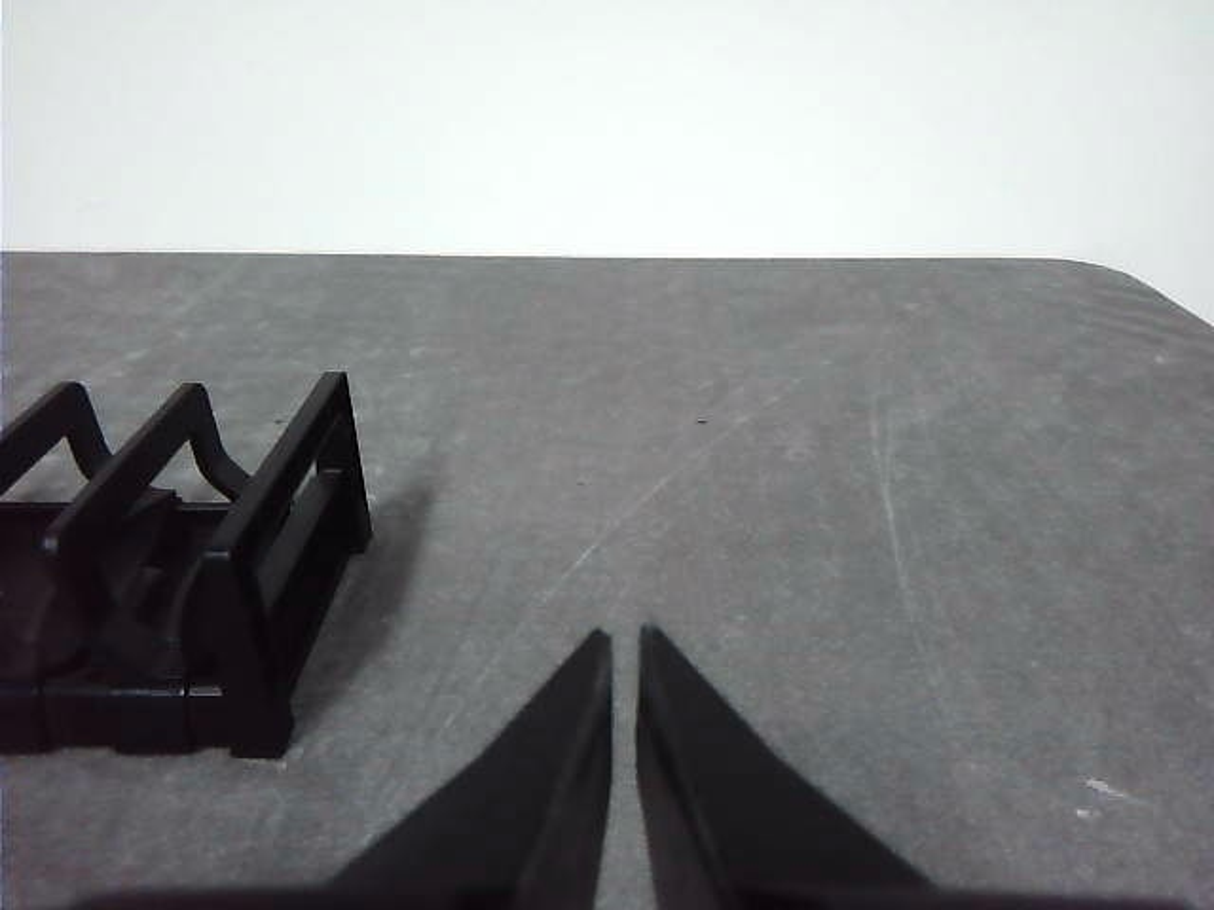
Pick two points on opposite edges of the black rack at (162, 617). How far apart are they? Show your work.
Real span ~ 13.1 cm
Edges: (185, 385), (185, 749)
Apparent span = 749 - 385 = 364 px
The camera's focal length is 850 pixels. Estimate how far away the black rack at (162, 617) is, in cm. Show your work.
Distance from the camera = focal length * real span / apparent span = 850 * 13.1 / 364 = 30.6 cm
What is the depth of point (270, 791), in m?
0.26
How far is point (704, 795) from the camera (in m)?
0.08
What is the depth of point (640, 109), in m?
0.66
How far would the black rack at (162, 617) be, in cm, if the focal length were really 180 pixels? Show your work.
Distance from the camera = focal length * real span / apparent span = 180 * 13.1 / 364 = 6.5 cm
